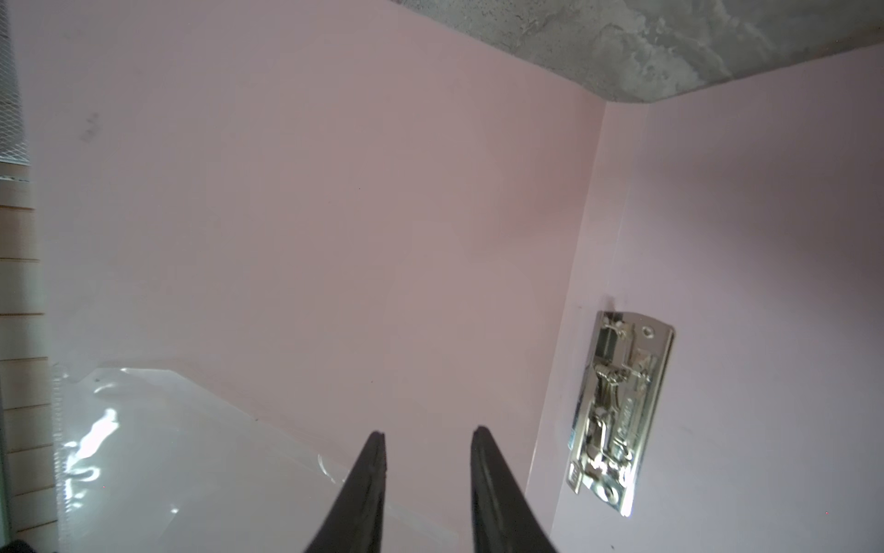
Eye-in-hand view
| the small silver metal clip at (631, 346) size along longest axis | 10 cm |
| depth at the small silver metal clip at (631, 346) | 16 cm |
